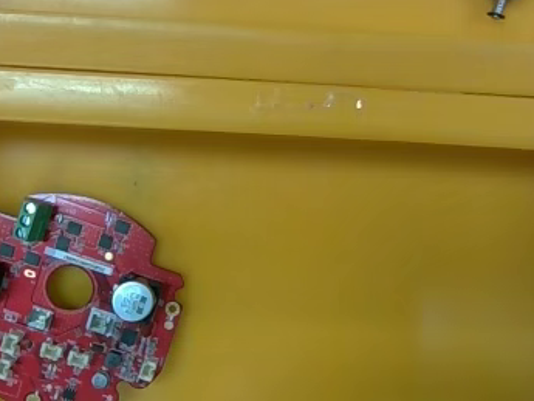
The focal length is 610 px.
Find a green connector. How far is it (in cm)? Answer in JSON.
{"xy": [34, 220], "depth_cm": 23.8}
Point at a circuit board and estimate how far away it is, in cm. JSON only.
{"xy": [19, 344], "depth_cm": 24.8}
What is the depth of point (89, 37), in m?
0.17
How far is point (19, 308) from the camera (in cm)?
24.8
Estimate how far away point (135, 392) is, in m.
0.27
